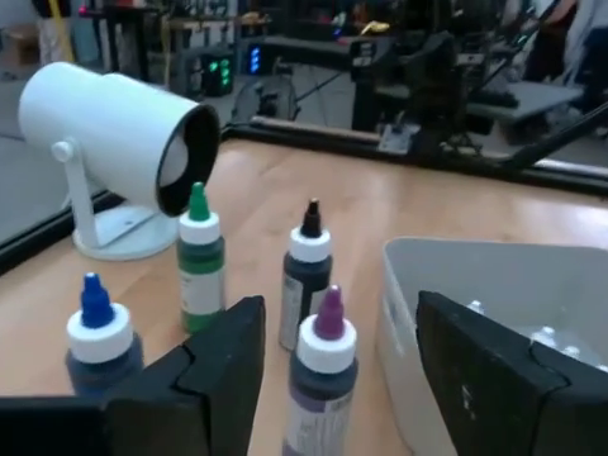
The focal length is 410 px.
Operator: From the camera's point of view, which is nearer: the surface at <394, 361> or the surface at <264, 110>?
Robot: The surface at <394, 361>
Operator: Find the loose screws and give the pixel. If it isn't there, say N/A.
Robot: N/A
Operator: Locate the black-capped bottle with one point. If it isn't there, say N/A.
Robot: <307, 269>
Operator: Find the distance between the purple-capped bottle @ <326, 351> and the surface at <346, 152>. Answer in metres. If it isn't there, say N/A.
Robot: About 0.593 m
